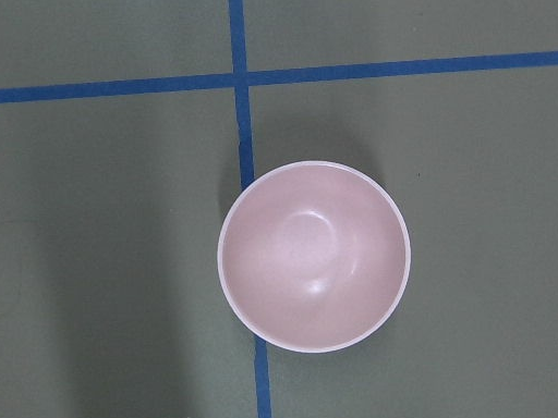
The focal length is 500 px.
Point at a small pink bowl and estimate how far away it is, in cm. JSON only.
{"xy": [315, 250], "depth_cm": 36.8}
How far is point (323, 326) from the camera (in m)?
0.35
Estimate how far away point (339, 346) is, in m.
0.33
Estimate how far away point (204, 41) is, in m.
0.36
